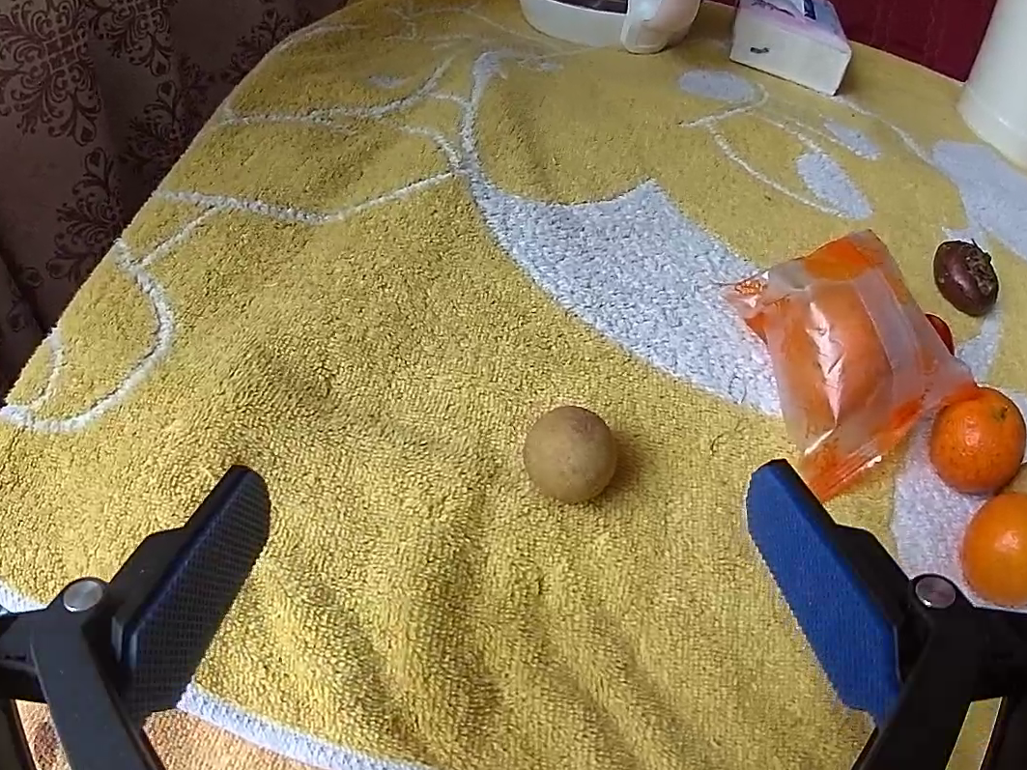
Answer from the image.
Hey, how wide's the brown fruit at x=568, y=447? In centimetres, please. 2.6 cm
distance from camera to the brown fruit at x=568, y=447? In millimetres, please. 157 mm
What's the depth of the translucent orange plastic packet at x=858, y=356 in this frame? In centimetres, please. 16.6 cm
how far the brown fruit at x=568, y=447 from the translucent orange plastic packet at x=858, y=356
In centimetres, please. 9.8 cm
